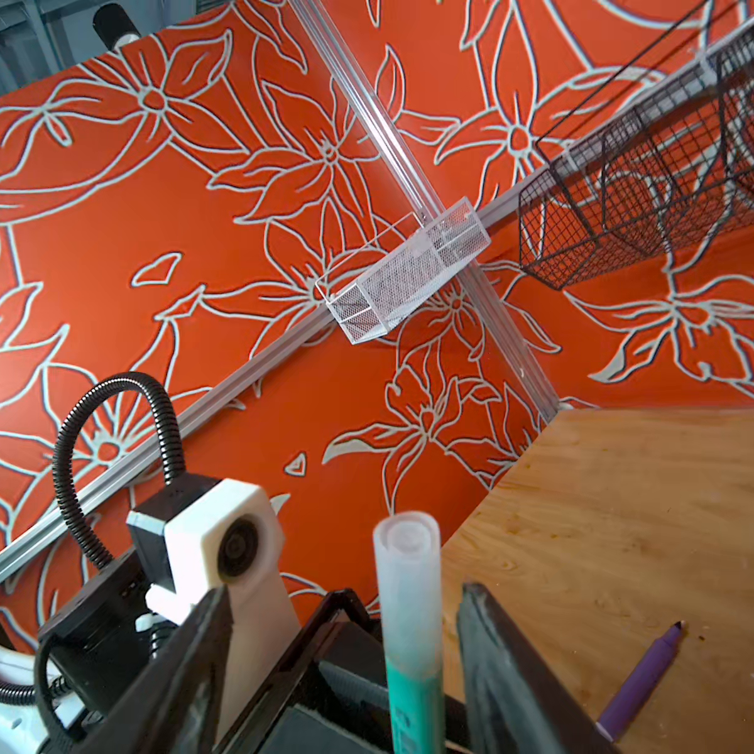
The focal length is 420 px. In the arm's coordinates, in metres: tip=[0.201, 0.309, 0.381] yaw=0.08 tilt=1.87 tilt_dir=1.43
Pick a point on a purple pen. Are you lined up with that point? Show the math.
Purple pen: at (650, 668)
Where the gripper would land if lowered straight down: below the picture
Gap right in the picture ≈ 0.092 m
Gap up in the picture ≈ 0.259 m
Picture right, in the arm's axes = (cos(yaw), sin(yaw)) = (cos(0.08), sin(0.08)) = (0.997, 0.080)
Picture up, in the arm's axes = (-sin(yaw), cos(yaw)) = (-0.080, 0.997)
Move = gap right × picture right + gap up × picture up = 0.092 × (0.997, 0.080) + 0.259 × (-0.080, 0.997) = (0.071, 0.266) m
Goal = tip + move = (0.201, 0.309) + (0.071, 0.266) = (0.272, 0.575) m
Distance to move = √(0.071² + 0.266²) = 0.275 m
Lined up (within 0.02 m)? 0.275 ≥ 0.02, so no
